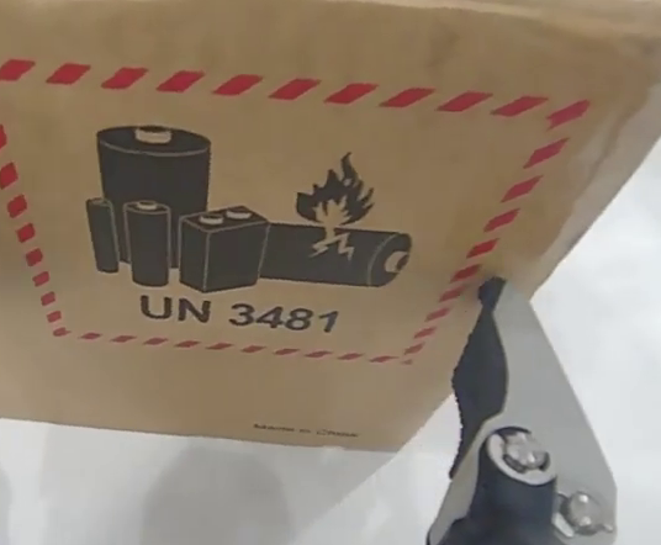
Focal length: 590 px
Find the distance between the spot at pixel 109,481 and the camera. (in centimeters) Approximately 18.6 cm.
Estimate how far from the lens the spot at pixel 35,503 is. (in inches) Approximately 7.0 in.
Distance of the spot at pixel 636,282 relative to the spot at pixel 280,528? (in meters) Approximately 0.205 m.
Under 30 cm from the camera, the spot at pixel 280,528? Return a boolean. True
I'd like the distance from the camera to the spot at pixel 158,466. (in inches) Approximately 7.6 in.
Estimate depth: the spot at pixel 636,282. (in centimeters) Approximately 30.5 cm.
